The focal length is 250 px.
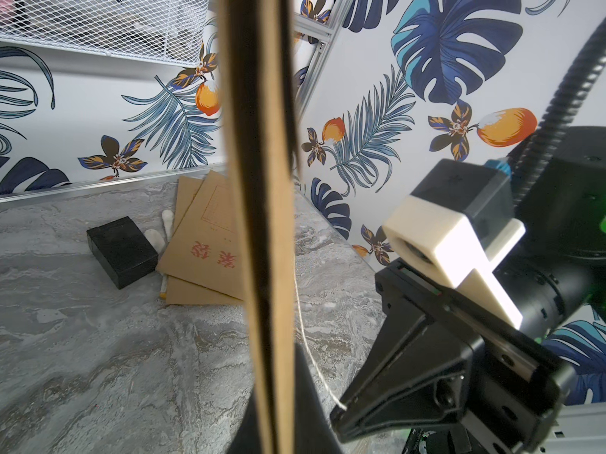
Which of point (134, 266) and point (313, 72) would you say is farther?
point (313, 72)

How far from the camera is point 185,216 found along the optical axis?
1.809 feet

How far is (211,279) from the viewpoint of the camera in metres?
0.49

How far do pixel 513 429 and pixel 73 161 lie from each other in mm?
686

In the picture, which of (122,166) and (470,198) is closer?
(470,198)

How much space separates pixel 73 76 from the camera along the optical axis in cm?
37.4

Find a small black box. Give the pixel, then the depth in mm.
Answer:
(123, 252), 407 mm

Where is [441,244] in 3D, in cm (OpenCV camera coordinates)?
(5.3, 0.6, 10.2)

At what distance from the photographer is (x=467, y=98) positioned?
1.847ft

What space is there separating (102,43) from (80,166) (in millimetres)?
293

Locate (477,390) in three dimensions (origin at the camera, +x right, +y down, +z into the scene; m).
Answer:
(0.097, 0.085, 0.154)

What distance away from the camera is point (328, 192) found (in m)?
0.85

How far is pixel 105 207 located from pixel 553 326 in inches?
25.28

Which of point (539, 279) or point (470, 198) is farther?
point (539, 279)

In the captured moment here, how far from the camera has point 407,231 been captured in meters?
0.11

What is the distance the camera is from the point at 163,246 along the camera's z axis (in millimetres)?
488

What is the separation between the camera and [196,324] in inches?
17.07
